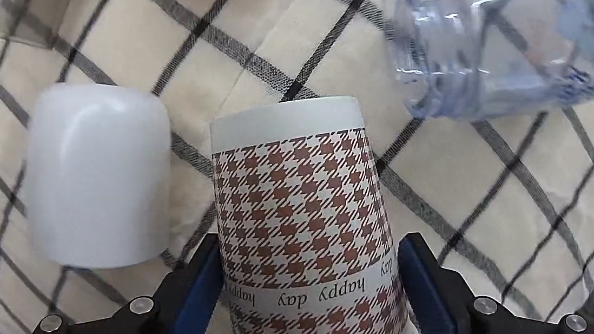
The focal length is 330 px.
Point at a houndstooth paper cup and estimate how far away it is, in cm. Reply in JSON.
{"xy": [308, 247], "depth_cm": 8.2}
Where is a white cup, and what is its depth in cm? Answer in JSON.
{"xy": [100, 175], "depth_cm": 10.2}
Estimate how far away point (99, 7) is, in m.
0.142
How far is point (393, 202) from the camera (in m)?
0.163
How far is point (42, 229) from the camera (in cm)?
9.2
